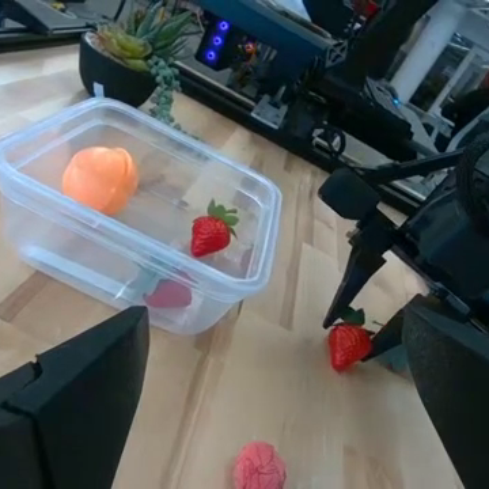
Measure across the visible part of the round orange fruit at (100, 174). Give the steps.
Real span ≈ 5.1 cm
Edge pixels: (69, 161), (135, 190)
Span in the image = sqrt((135 - 69)^2 + (190 - 161)^2) = 72 px
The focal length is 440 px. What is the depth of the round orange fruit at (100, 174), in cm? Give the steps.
Distance from the camera = focal length * real span / span in the image = 440 * 5.1 / 72 = 31.2 cm
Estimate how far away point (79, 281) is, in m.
0.27
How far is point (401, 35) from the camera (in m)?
0.56
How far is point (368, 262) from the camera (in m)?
0.32
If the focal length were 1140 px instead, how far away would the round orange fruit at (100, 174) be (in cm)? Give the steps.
Distance from the camera = focal length * real span / span in the image = 1140 * 5.1 / 72 = 80.8 cm
